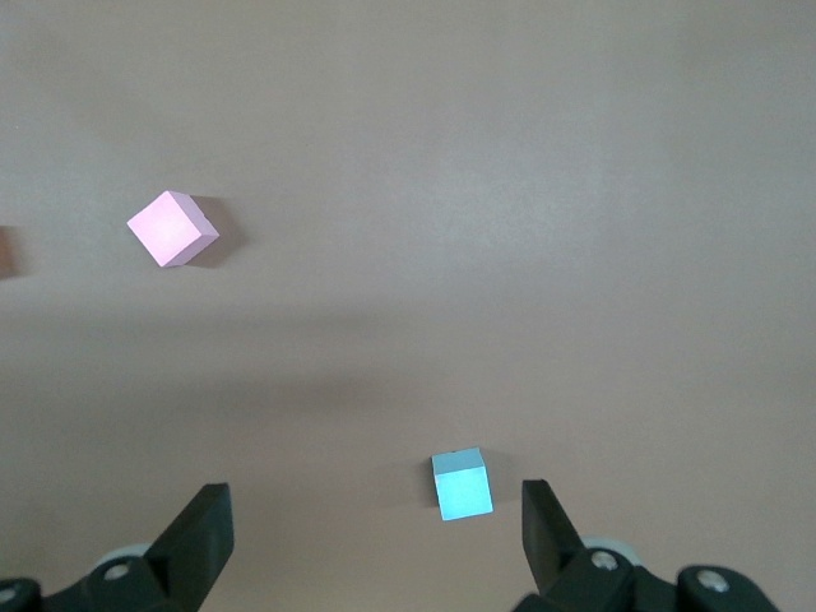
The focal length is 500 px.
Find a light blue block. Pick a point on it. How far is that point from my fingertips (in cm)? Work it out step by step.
Where the fingertips would meet: at (378, 487), depth: about 16.4 cm
Light blue block: at (459, 486), depth: about 58.0 cm
Forward = object depth - fingertip depth = 58.0 - 16.4 = 41.6 cm
Right of the fingertips: about 6.8 cm
Down from the fingertips: about 15.0 cm
Total distance = sqrt(forward^2 + right^2 + down^2) = sqrt(41.6^2 + 6.8^2 + 15.0^2) = 44.7 cm
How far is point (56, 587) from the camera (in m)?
0.659
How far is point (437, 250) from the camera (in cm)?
60.2
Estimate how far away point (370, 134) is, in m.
0.586
